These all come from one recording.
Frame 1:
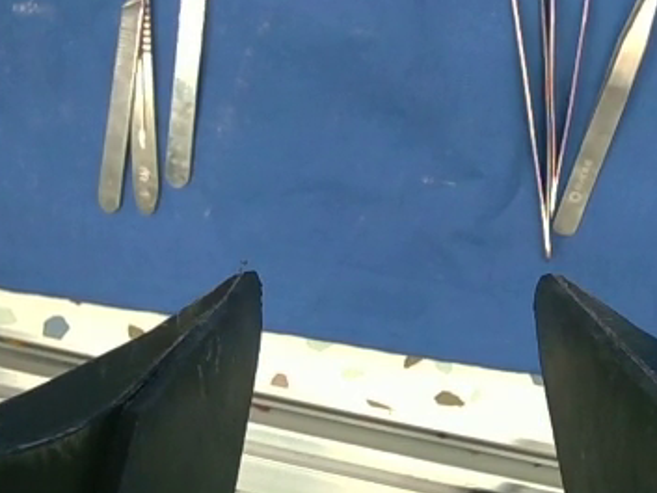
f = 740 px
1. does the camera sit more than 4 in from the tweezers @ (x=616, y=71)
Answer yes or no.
Yes.
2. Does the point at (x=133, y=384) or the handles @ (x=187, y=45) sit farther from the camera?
That would be the handles @ (x=187, y=45).
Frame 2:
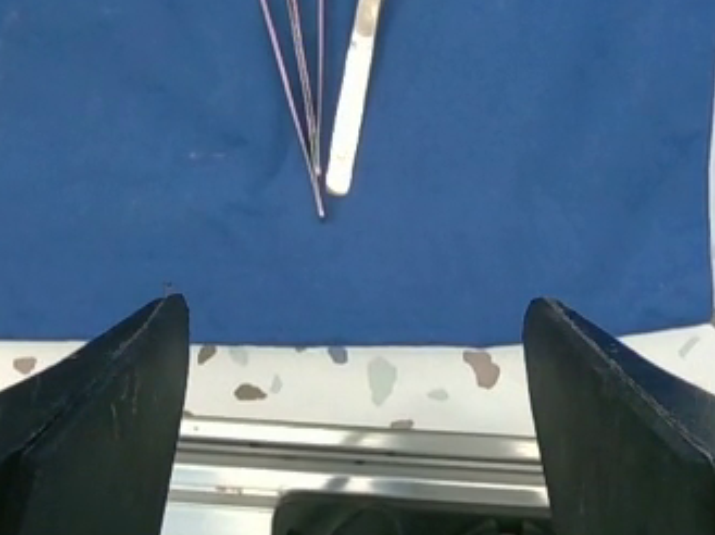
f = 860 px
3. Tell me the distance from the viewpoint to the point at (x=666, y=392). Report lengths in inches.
Around 3.9 in.
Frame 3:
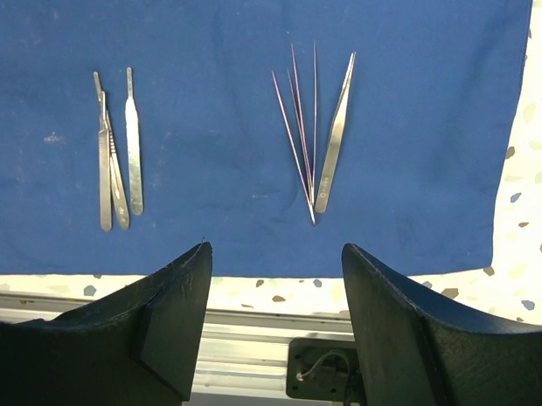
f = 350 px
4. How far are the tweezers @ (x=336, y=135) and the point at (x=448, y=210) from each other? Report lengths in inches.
Straight line: 4.7 in.
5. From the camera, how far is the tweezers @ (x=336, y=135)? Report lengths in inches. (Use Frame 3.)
11.2 in from the camera.
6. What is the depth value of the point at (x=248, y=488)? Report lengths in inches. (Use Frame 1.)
It's roughly 14.7 in from the lens.
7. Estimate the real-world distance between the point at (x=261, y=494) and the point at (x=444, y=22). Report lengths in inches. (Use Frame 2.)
Looks like 8.5 in.
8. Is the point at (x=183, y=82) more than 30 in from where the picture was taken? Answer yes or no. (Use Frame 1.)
No.
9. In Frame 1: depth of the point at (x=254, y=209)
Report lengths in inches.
Approximately 12.6 in.
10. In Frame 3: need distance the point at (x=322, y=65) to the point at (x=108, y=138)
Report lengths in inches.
Just about 7.4 in.
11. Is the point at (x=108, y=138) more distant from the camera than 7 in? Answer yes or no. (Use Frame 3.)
Yes.
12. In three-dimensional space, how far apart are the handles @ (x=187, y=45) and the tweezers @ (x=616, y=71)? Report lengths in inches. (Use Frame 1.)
Roughly 6.7 in in a straight line.
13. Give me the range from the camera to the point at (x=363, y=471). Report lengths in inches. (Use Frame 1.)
It's about 14.1 in away.
